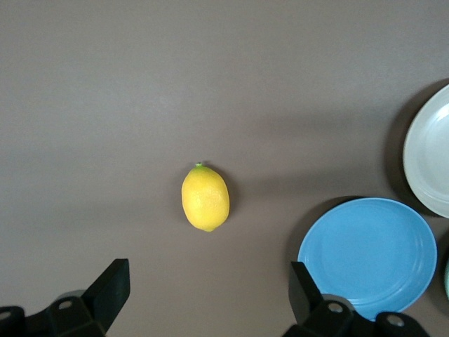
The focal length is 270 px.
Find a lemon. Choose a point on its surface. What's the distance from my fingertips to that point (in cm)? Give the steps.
Where the fingertips would meet: at (209, 274), depth ≈ 16.4 cm
Lemon: at (205, 194), depth ≈ 34.2 cm
Forward = object depth - fingertip depth = 34.2 - 16.4 = 17.8 cm
Right of the fingertips ≈ -1.7 cm
Down from the fingertips ≈ -3.3 cm
Total distance = √(forward² + right² + down²) = √(17.8² + (-1.7)² + (-3.3)²) = 18.2 cm
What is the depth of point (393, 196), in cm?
39.4
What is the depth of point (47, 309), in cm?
10.2
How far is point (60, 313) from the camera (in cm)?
9.8
